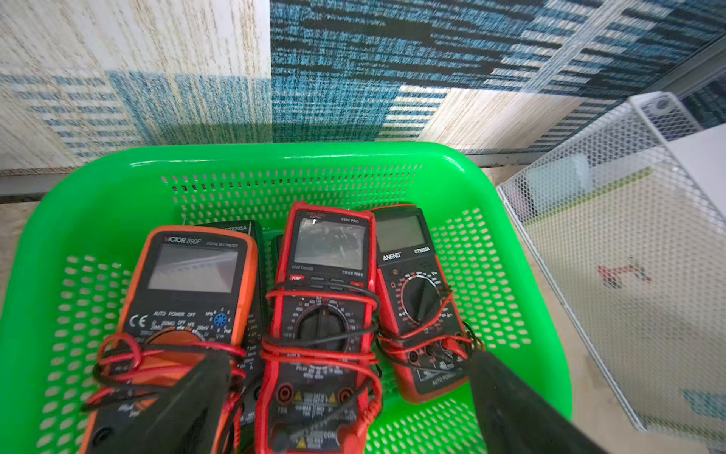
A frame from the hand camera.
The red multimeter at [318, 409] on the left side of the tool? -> Yes.
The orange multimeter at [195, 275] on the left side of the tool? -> Yes.
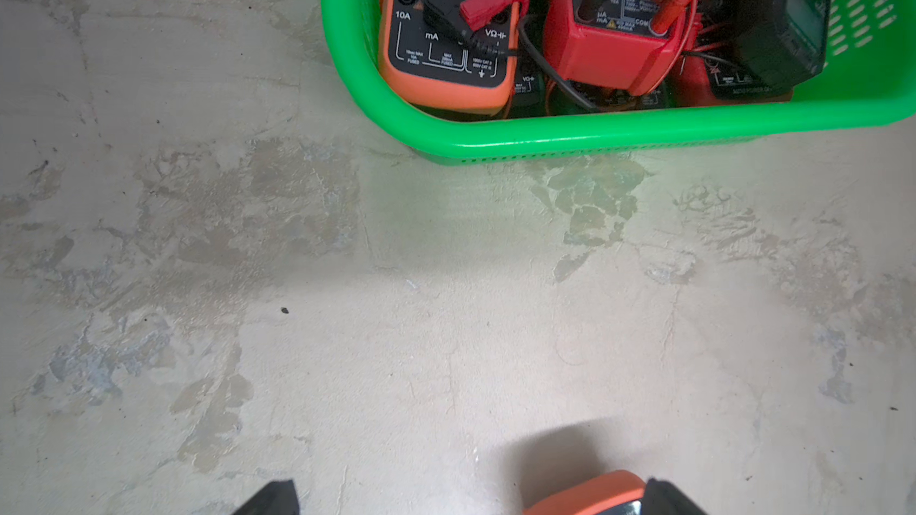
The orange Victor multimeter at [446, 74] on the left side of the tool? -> Yes.
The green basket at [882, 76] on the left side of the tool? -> No.
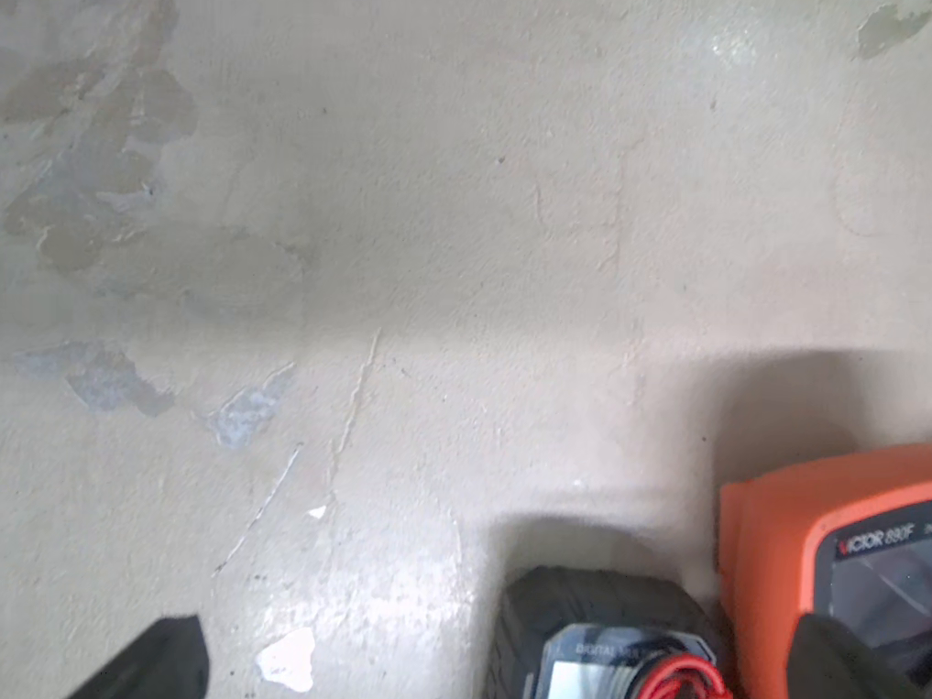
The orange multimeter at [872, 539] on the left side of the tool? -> No.
